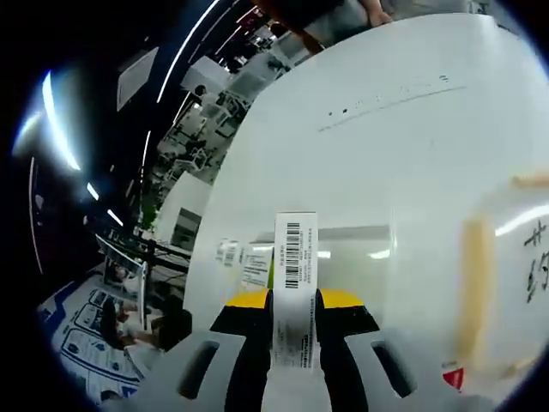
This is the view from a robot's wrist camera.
farther object (pixel x=300, y=287 | pixel x=256, y=317) = pixel x=300, y=287
lens-to-pixel x=297, y=290 distance (centimeters) = 10
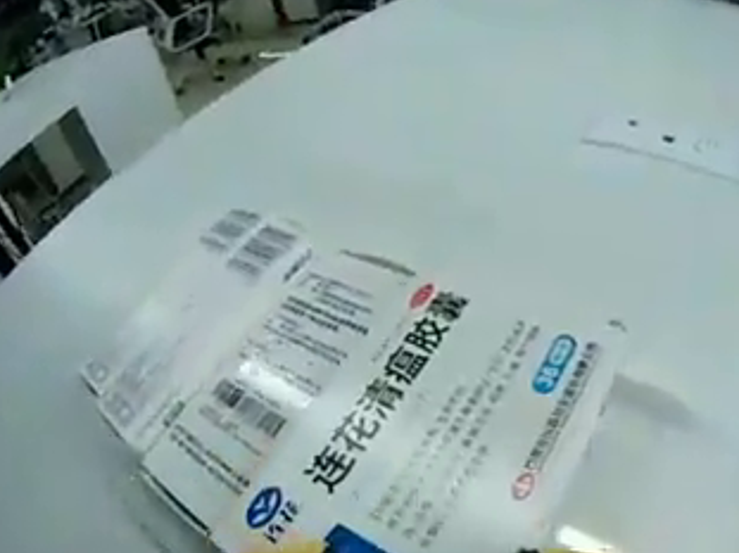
farther object (pixel x=236, y=100 | pixel x=286, y=482) = pixel x=236, y=100
lens-to-pixel x=222, y=333 distance (centimeters) = 19
